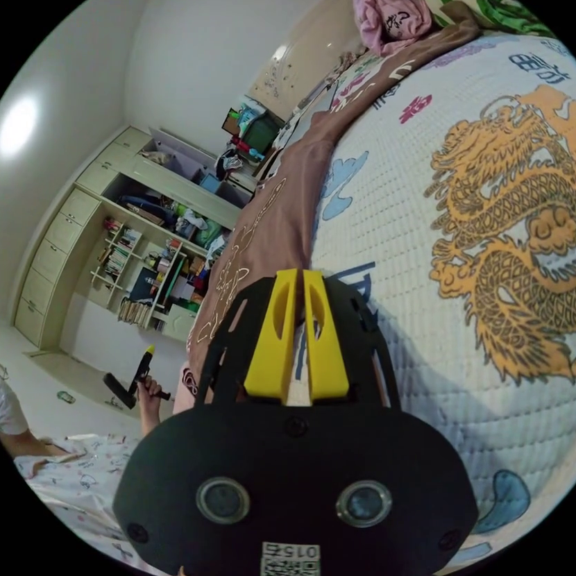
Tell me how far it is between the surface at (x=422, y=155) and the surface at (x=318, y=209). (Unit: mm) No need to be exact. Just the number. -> 154
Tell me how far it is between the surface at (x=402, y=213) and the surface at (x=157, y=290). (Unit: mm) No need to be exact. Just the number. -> 3290
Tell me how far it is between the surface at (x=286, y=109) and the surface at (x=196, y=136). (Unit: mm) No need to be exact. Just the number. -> 1756
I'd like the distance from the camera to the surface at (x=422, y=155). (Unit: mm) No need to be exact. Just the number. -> 125
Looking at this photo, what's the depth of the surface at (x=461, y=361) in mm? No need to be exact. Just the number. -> 70
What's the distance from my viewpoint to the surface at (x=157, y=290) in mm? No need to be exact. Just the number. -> 2657
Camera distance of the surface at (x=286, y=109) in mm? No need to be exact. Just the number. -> 1872
